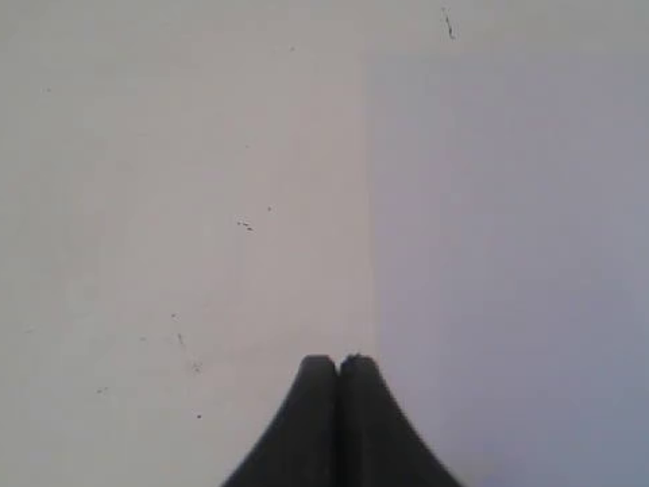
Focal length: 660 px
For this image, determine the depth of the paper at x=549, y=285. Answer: 28.0 cm.
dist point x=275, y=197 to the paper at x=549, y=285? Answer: 13.0 cm.
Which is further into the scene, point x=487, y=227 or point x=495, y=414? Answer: Point x=487, y=227.
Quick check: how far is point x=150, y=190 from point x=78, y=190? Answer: 3.4 cm.
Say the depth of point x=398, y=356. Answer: 25.5 cm.
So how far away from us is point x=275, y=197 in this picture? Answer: 31.7 cm.
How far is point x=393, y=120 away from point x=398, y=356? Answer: 15.4 cm.
